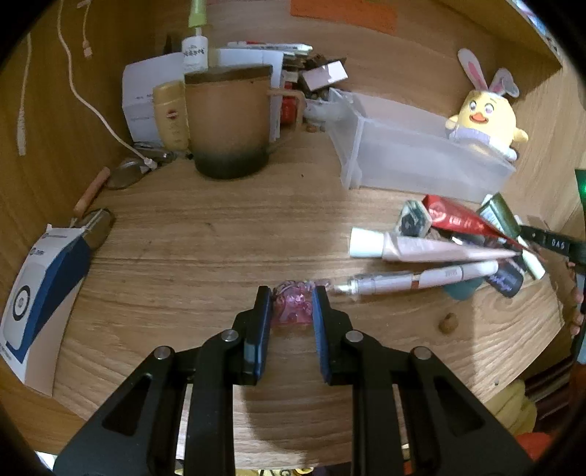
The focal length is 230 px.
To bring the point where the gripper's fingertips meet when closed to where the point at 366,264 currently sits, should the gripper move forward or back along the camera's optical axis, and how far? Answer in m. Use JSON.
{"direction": "forward", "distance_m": 0.031}

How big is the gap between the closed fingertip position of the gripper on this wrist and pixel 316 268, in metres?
0.034

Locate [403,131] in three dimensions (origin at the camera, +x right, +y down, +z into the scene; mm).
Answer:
(104, -98, 175)

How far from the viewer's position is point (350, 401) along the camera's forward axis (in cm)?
9.5

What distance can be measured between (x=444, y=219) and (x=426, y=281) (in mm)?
68

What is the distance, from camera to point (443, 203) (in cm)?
16.2

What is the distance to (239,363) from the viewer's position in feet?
0.218

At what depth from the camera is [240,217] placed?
0.189 m

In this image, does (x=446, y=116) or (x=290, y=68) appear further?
(x=446, y=116)

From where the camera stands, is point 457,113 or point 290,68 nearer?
point 290,68

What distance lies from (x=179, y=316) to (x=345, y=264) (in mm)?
120

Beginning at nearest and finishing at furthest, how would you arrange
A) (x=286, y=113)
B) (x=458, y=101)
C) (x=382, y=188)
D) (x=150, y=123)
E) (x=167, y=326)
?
(x=167, y=326), (x=382, y=188), (x=150, y=123), (x=286, y=113), (x=458, y=101)

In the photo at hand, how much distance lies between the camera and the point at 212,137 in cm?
18.9

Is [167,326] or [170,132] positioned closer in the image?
[167,326]

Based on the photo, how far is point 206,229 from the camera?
17.7 cm

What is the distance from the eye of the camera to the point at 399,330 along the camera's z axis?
0.124m

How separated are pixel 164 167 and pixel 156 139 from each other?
0.254ft

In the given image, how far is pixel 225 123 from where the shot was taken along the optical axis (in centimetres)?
18.0

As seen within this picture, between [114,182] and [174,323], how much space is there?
22.6cm

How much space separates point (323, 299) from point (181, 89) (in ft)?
0.939

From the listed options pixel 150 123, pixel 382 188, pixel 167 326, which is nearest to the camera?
pixel 167 326

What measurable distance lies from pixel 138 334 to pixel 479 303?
258 mm

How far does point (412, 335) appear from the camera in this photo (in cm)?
12.1

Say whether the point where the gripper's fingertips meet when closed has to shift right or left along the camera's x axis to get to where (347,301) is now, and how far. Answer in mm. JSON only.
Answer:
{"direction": "right", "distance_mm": 36}

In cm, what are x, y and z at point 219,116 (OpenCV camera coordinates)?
(-6.5, -10.8, 17.4)

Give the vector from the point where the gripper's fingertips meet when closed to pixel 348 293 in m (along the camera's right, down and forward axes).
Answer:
(0.038, 0.003, 0.013)

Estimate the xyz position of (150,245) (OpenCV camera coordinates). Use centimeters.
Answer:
(-11.8, 0.7, 16.1)
